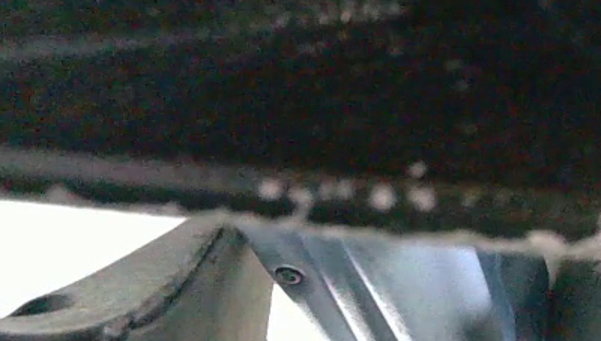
1. Depth reading at the surface at (232, 319)?
0.093m
2. Estimate the distance from the camera to the surface at (128, 340).
0.064m
3. How far is the surface at (598, 338) from me, looking through this camera?
0.085m
4. what depth is the surface at (188, 338) at
0.078m
